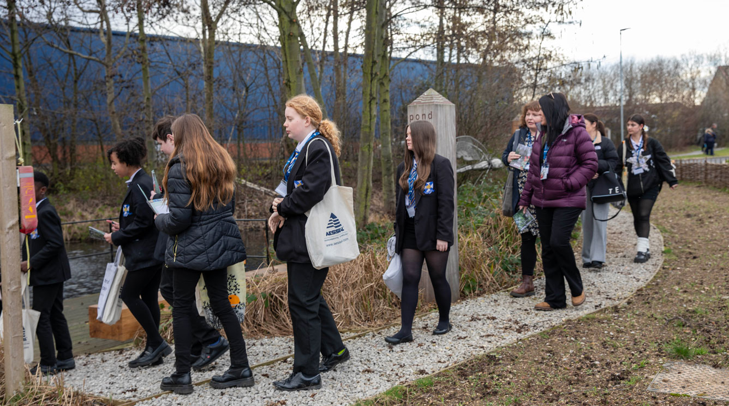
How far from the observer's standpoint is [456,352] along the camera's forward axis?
14.8 ft

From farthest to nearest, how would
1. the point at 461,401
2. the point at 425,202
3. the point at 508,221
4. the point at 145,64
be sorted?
the point at 145,64 → the point at 508,221 → the point at 425,202 → the point at 461,401

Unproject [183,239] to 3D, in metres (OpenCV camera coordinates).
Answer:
(-1.14, 0.23, 3.81)

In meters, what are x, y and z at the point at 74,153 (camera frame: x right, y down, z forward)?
(-8.17, -1.41, 16.98)

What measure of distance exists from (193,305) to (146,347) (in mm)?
983

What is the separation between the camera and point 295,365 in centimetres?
392

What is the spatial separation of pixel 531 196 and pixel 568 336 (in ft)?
4.78

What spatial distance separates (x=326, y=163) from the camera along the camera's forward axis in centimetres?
376

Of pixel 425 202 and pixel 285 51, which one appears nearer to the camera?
pixel 425 202

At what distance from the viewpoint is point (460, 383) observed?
154 inches

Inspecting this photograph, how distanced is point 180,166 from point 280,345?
6.34 feet

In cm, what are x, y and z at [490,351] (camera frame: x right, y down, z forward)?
(94, 111, 450)

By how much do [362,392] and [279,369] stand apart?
0.80 meters

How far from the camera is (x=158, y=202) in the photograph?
4172mm

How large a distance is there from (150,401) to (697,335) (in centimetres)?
402

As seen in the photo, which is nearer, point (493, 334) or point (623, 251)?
point (493, 334)

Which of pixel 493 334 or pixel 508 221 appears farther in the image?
pixel 508 221

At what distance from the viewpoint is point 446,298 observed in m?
4.91

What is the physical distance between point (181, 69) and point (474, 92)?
8.00 meters

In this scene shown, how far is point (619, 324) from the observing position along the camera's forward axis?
5004 millimetres

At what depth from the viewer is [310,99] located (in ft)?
12.9

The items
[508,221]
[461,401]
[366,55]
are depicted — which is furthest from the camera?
[366,55]

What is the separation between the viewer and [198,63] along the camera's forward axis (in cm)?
1414
